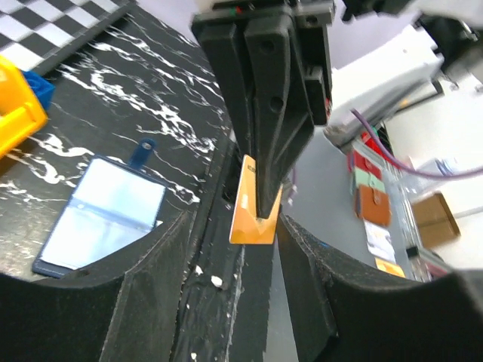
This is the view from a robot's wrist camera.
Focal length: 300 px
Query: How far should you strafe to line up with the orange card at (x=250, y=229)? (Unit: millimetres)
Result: Right: 12 millimetres.
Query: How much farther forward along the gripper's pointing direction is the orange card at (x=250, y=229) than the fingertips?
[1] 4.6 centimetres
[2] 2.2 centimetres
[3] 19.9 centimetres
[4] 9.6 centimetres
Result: 2
